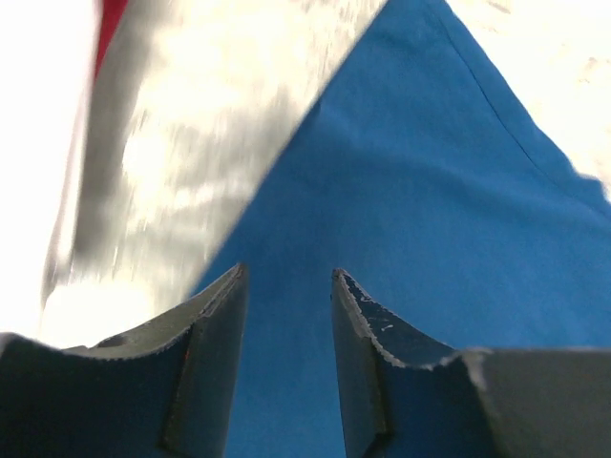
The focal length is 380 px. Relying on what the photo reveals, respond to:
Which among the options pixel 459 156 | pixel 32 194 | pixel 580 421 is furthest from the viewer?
pixel 459 156

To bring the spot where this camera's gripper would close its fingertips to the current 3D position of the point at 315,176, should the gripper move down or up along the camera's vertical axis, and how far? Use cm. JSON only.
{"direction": "up", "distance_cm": 4.7}

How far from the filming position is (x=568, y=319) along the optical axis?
0.26m

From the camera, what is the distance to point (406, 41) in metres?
0.19

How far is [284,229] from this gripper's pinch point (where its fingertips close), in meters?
0.05

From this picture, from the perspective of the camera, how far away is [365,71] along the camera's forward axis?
19.3 cm

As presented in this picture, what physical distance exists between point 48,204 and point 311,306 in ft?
0.44

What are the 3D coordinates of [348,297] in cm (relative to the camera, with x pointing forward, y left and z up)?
(11.1, -1.3, -1.9)

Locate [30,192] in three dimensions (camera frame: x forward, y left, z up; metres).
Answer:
(0.112, 0.083, 0.012)

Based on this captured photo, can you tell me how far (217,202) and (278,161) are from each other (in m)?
0.04

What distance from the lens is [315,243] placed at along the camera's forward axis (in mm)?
203

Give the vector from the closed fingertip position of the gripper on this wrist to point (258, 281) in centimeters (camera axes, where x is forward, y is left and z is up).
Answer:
(4.8, 1.8, -0.8)

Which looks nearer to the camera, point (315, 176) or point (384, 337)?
point (384, 337)

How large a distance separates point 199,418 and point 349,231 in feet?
0.45

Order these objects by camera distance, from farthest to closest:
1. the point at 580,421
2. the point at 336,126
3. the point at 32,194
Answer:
the point at 336,126
the point at 32,194
the point at 580,421

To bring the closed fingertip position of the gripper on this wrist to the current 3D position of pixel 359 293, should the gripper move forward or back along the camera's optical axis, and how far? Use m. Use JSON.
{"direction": "back", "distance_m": 0.034}

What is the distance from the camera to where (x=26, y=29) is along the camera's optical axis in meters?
0.10

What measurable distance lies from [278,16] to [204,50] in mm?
40

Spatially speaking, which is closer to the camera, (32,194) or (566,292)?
(32,194)

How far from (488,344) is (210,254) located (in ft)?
0.62

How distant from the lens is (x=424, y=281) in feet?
0.74

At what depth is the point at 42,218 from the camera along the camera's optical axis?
0.380ft

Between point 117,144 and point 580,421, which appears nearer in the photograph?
point 580,421

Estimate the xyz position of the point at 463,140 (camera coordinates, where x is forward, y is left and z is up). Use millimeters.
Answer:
(212, -91, 52)

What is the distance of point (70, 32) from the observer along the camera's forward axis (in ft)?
0.35

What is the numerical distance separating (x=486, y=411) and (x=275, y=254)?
16.9 centimetres

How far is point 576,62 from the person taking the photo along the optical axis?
0.23 meters
